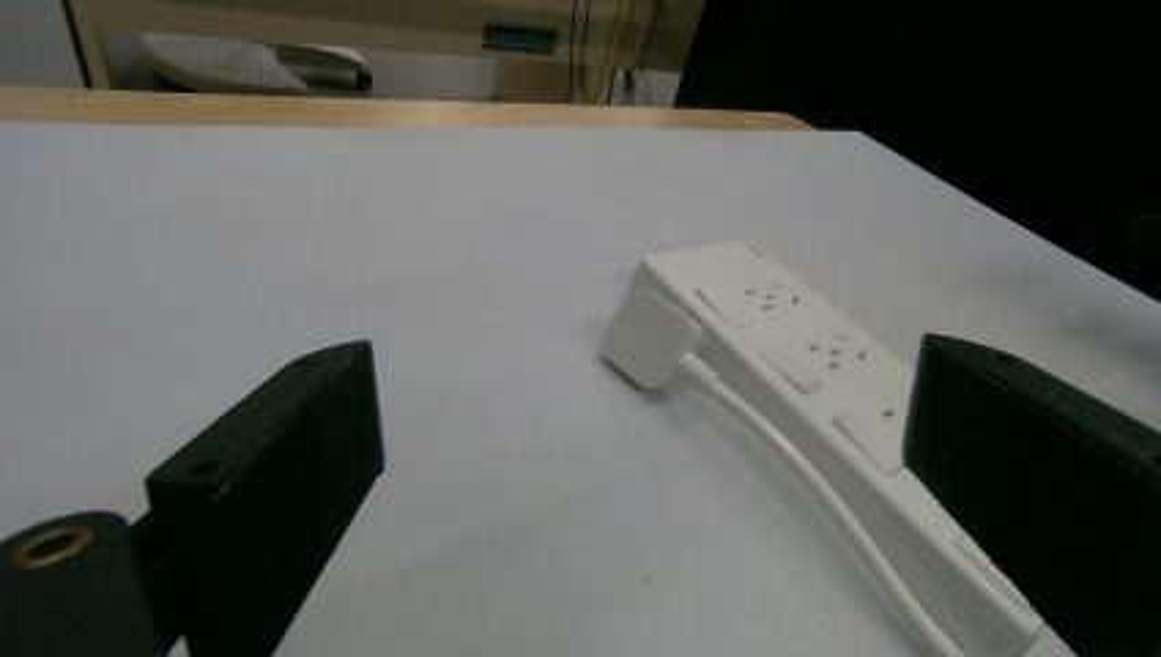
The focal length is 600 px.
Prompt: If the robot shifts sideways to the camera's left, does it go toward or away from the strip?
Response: away from

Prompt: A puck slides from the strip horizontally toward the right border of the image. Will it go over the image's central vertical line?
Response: no

